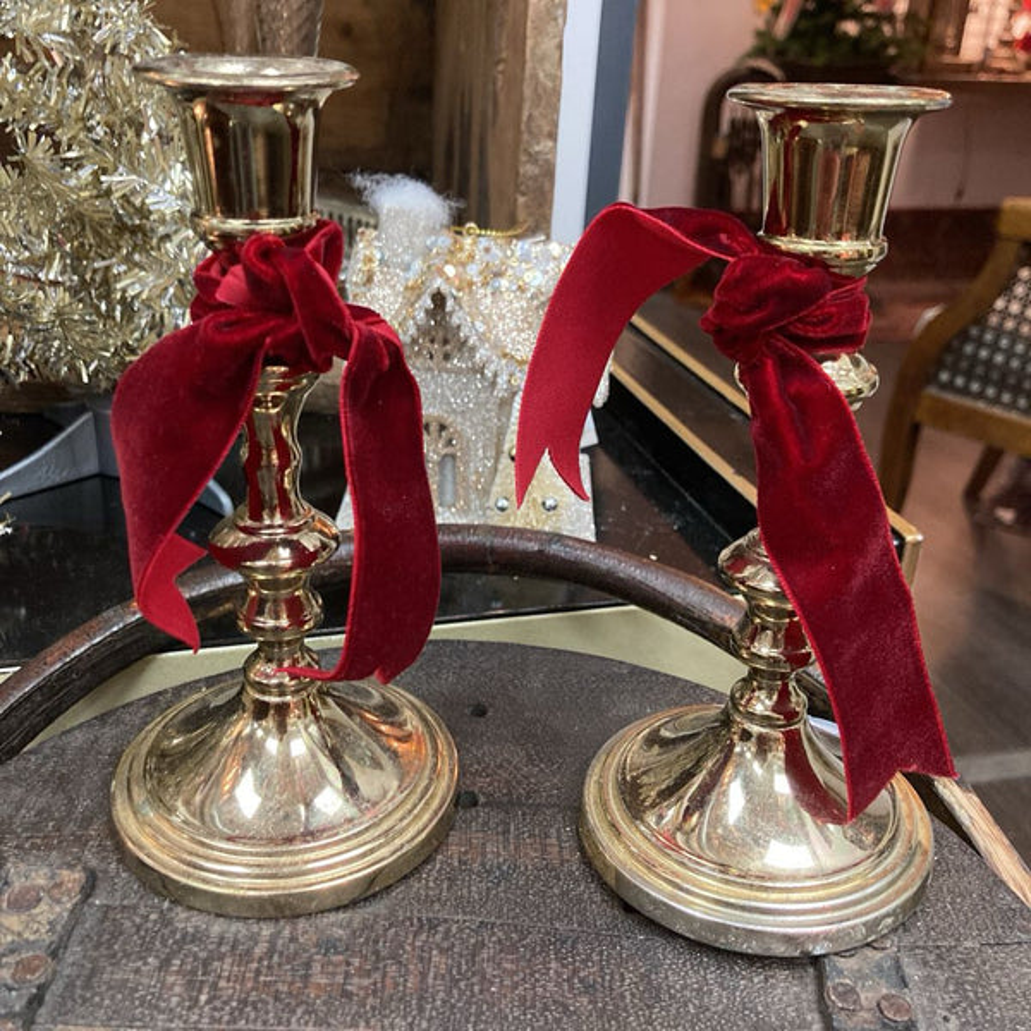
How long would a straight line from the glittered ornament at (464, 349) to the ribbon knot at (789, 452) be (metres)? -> 0.278 metres
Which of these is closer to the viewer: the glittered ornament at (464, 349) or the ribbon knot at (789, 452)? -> the ribbon knot
